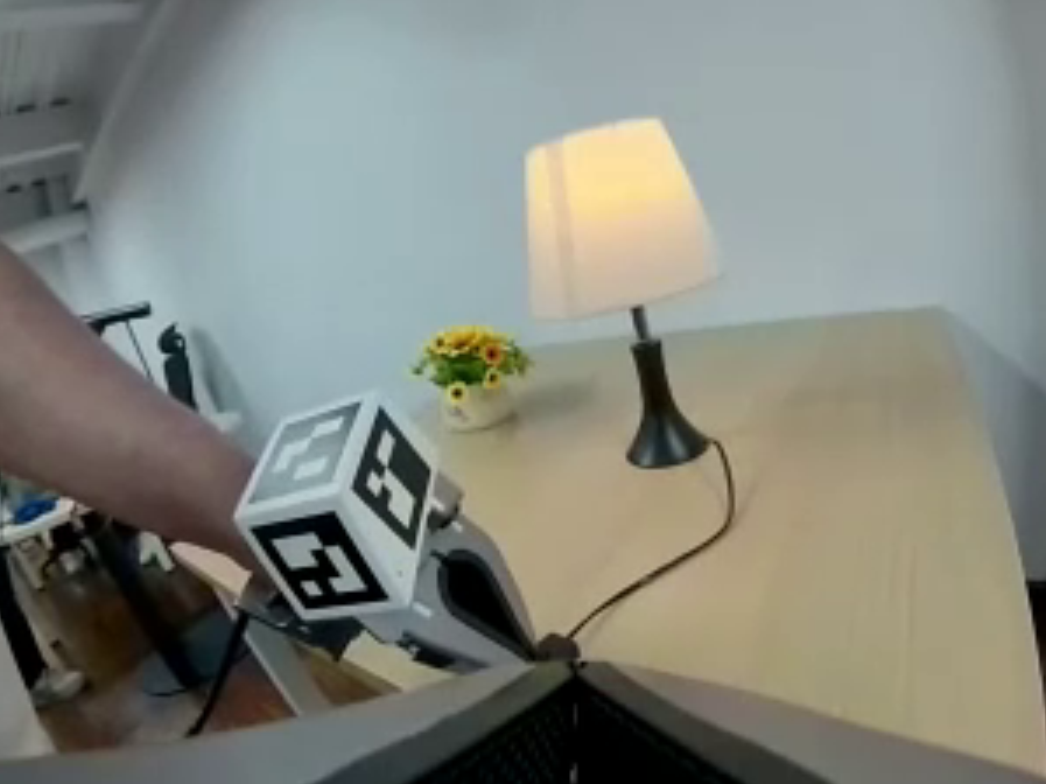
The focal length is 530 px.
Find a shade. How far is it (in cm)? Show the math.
Position in the image: (617, 229)
Edges: (530, 238), (692, 197)
Size in the image = sqrt((692 - 530)^2 + (238 - 197)^2) = 167 px
True size ≈ 15.6 cm
Depth = focal length * true size / size in the image = 530 * 15.6 / 167 = 49.5 cm
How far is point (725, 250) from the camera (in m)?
1.04
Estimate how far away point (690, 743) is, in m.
0.08
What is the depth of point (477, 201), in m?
1.27
